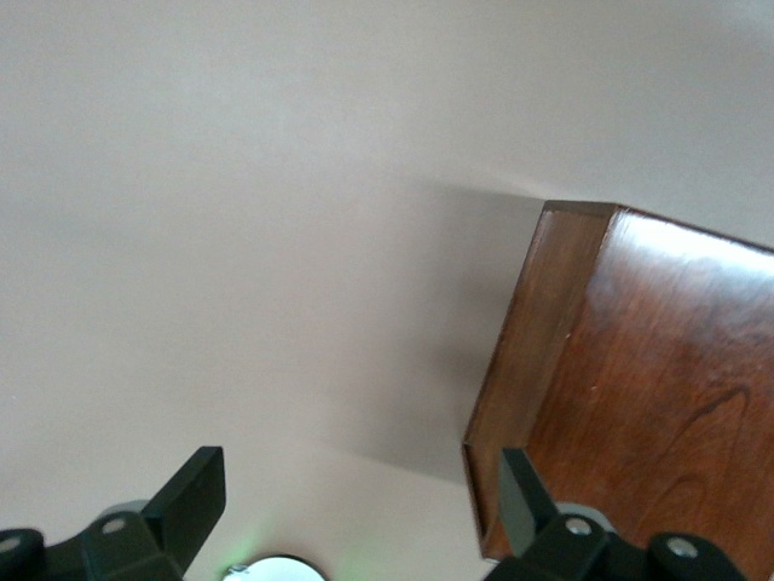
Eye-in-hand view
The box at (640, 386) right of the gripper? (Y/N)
Y
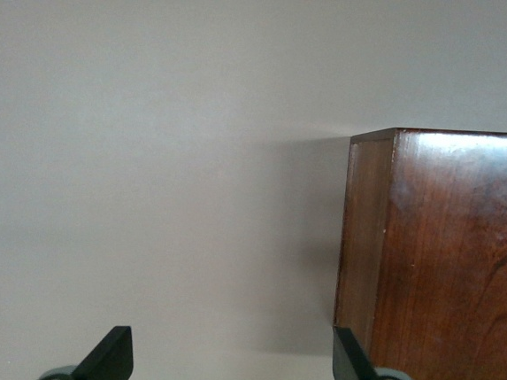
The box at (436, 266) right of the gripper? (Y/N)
Y
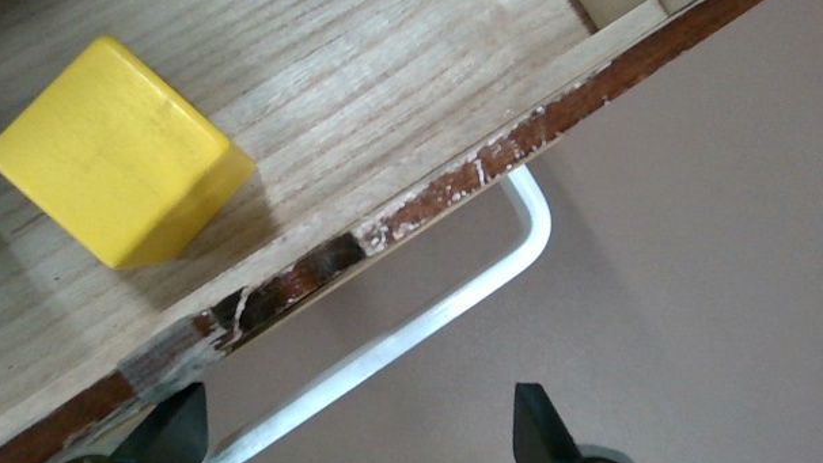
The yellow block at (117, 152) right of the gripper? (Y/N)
N
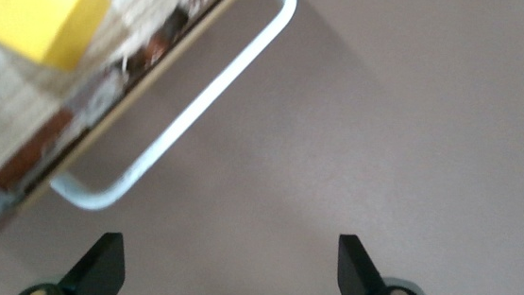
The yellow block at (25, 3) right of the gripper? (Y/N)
N
